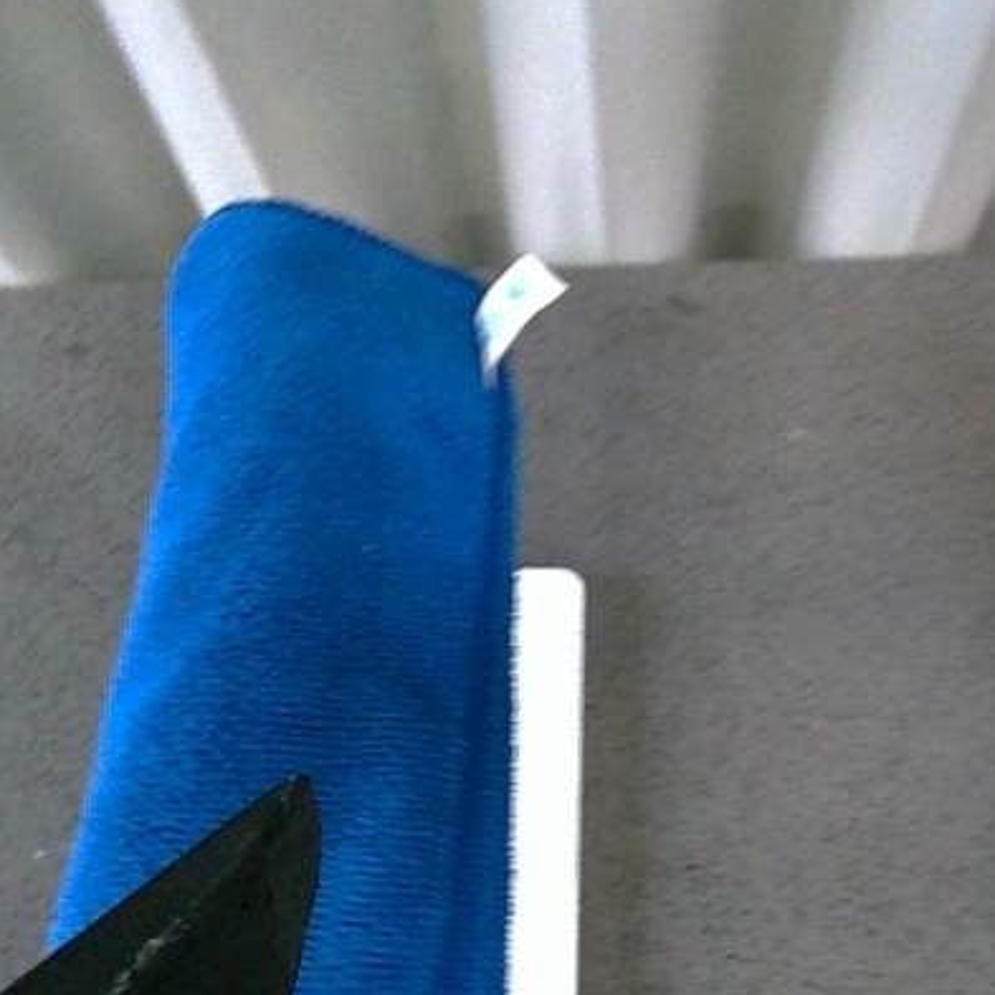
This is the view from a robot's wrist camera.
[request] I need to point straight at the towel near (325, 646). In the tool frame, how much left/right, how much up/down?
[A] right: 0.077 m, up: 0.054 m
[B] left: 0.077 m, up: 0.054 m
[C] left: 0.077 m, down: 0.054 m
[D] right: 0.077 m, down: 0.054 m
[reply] C
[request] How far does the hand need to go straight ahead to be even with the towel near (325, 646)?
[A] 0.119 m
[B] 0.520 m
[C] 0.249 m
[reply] A
